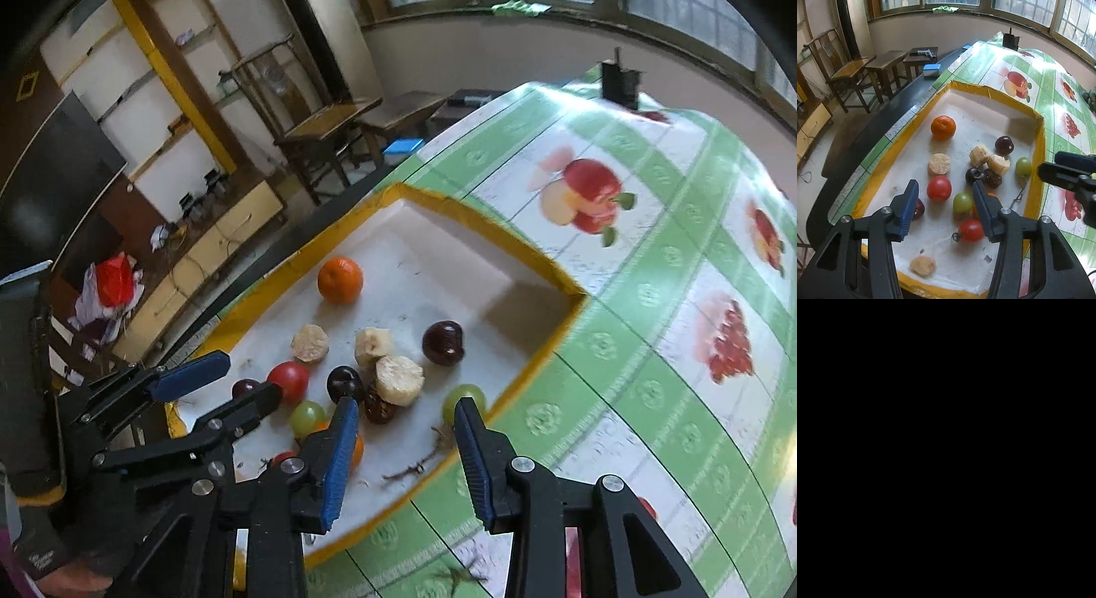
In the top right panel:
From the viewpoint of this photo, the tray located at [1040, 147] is one hundred eighty-six millimetres away.
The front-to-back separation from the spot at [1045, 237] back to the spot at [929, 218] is one hundred fourteen millimetres.
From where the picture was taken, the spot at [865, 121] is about six hundred forty-four millimetres away.
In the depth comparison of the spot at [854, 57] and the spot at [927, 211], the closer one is the spot at [927, 211].
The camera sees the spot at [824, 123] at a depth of one thousand one hundred nine millimetres.
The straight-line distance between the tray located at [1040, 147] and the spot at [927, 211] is one hundred eighty-nine millimetres.
